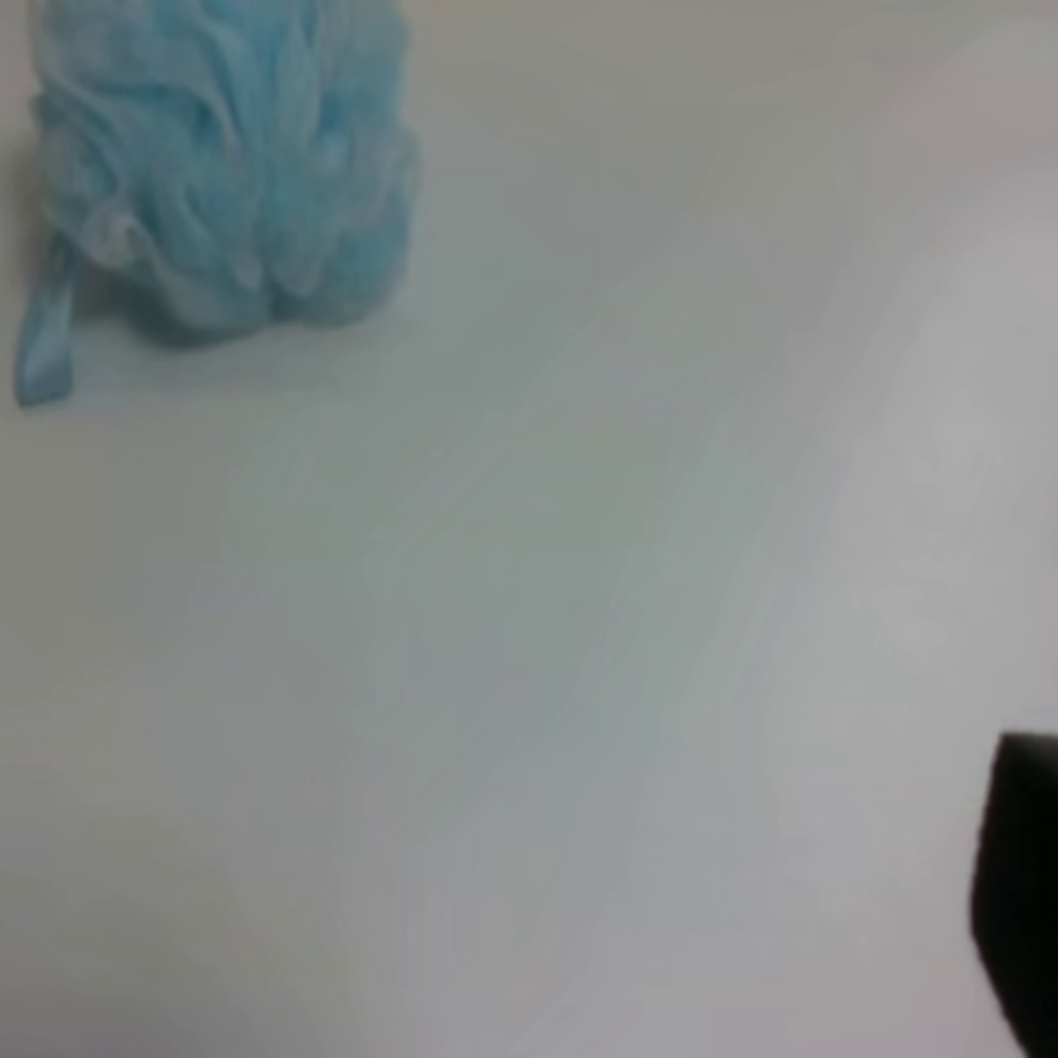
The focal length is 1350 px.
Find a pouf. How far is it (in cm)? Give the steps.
Pixel: (230, 166)
Endpoints: (40, 203), (413, 203)
Span in pixels = 413 - 40 = 373 px
True span ≈ 11.4 cm
Depth = focal length * true span / span in pixels = 1350 * 11.4 / 373 = 41.3 cm
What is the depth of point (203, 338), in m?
0.464
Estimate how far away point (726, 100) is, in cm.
54.1
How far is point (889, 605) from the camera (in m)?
0.416
